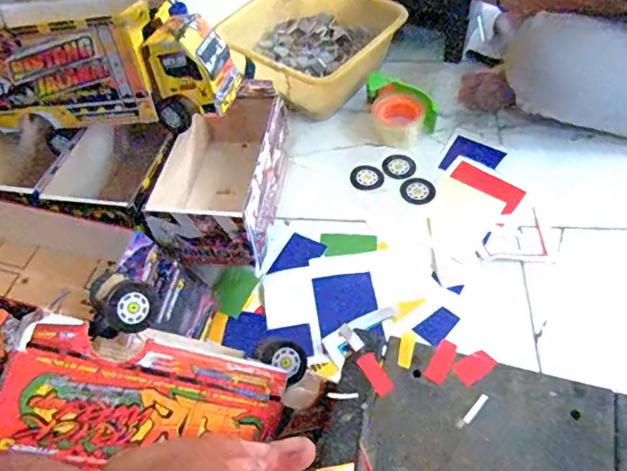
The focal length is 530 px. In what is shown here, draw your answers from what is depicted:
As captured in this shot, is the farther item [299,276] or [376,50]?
[376,50]

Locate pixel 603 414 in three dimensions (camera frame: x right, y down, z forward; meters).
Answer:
(0.253, 0.156, 0.460)

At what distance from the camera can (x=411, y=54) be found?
1038mm

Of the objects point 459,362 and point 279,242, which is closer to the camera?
point 459,362

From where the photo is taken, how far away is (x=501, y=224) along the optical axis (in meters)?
0.815

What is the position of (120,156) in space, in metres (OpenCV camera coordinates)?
(-0.304, -0.125, 0.833)

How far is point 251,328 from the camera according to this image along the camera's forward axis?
0.759 m

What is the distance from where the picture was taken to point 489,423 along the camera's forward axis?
1.522 feet

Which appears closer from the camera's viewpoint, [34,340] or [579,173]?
[34,340]

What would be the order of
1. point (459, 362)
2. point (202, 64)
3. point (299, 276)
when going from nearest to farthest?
point (459, 362)
point (202, 64)
point (299, 276)

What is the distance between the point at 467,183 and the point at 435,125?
0.129m

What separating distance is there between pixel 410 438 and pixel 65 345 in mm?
310

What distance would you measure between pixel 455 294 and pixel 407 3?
0.569m

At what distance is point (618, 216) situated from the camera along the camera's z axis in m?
0.810

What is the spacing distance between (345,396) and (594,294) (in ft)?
1.497

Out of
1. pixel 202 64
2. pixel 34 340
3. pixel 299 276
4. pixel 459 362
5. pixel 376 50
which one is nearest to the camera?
pixel 34 340

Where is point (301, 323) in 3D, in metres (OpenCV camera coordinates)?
(-0.017, 0.124, 0.743)

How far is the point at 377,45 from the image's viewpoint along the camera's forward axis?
890mm

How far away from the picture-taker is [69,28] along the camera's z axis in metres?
0.636

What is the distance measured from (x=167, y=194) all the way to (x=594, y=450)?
541 mm

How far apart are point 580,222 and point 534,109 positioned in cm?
19.3

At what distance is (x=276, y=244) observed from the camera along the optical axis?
0.837m

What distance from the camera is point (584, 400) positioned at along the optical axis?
1.537ft
